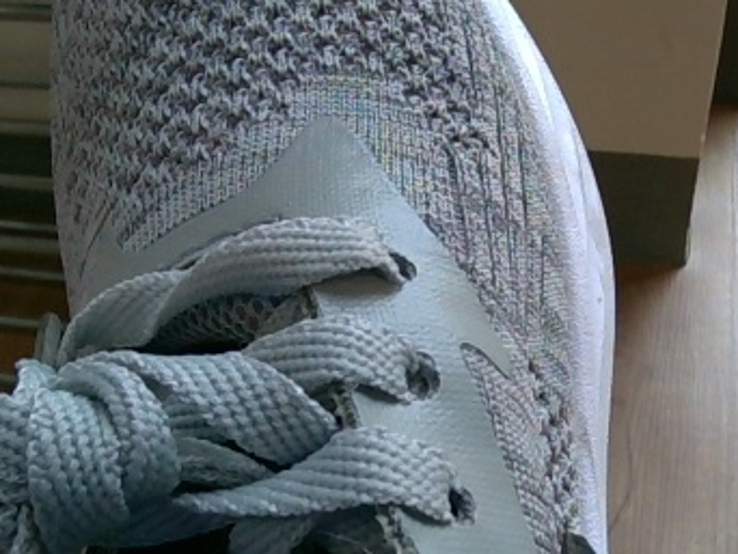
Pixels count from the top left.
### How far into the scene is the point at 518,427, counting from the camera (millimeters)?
Approx. 86 mm

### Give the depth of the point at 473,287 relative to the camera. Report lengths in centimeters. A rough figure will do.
Approx. 10 cm

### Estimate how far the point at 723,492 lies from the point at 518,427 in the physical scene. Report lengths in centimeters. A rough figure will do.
Approx. 59 cm

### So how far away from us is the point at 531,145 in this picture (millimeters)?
Approx. 122 mm

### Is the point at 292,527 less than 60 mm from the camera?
No

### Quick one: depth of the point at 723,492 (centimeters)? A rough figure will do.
Approx. 60 cm

